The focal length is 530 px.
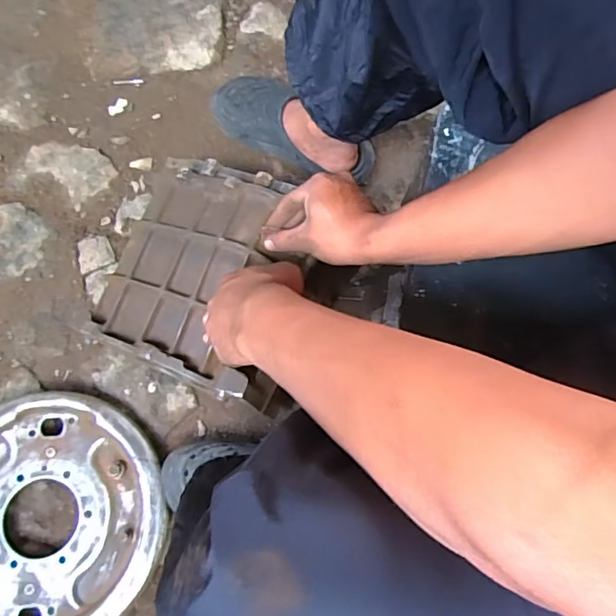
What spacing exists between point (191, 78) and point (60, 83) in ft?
0.706

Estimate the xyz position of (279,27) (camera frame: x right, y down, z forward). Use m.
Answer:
(-0.048, -0.468, 0.881)

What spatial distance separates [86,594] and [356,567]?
1.814ft

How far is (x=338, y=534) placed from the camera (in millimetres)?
212

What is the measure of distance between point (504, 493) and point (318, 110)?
505 millimetres

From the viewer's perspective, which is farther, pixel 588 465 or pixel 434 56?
pixel 434 56

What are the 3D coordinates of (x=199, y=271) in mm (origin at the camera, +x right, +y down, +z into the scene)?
(-120, -40, 579)

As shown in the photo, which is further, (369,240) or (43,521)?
(43,521)

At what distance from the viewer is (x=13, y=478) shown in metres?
0.655

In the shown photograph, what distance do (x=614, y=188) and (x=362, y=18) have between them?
274mm

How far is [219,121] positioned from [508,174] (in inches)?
20.92

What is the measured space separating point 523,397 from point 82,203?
0.751m

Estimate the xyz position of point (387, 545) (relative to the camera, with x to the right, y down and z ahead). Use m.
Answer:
(0.032, 0.097, 0.214)

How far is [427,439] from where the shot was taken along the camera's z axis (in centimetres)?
20.4

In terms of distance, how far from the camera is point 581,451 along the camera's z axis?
0.174 m

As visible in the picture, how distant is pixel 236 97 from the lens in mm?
789

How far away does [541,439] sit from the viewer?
0.181m

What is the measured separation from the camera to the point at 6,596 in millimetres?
620

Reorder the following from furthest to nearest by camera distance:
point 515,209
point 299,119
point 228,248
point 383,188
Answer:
point 383,188 → point 299,119 → point 228,248 → point 515,209

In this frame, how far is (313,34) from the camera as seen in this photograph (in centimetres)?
52.9

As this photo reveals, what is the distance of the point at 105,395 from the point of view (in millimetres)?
706

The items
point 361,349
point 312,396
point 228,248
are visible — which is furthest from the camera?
point 228,248

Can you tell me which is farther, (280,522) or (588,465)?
(280,522)
